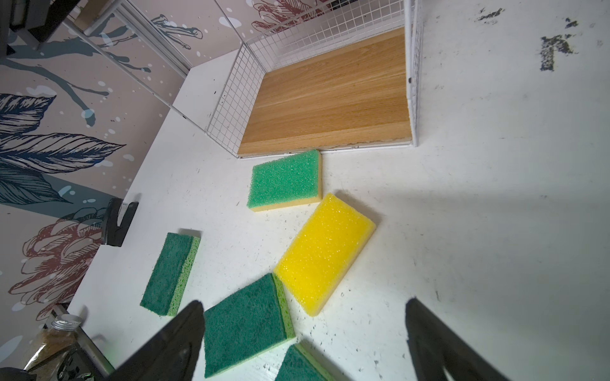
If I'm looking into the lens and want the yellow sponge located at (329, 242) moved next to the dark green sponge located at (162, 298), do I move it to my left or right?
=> Right
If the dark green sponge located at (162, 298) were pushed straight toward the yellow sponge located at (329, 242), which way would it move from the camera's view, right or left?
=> Right
